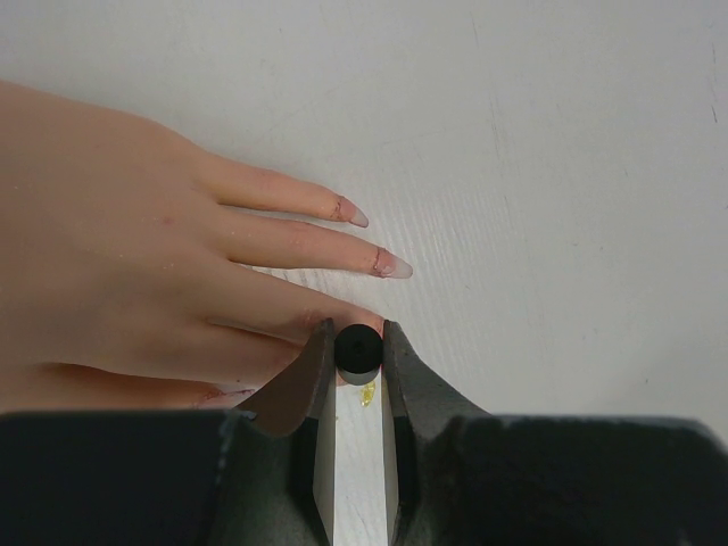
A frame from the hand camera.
depth reading for point [510, 138]: 223 millimetres.
point [230, 162] observed depth: 139 millimetres.
point [182, 216] depth (from camera): 122 millimetres.
